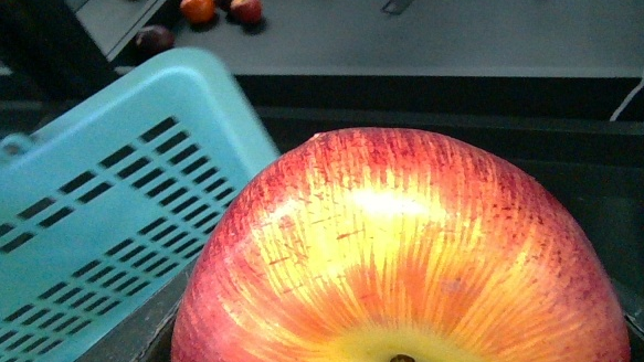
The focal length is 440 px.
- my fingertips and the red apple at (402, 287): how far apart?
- 0.043 m
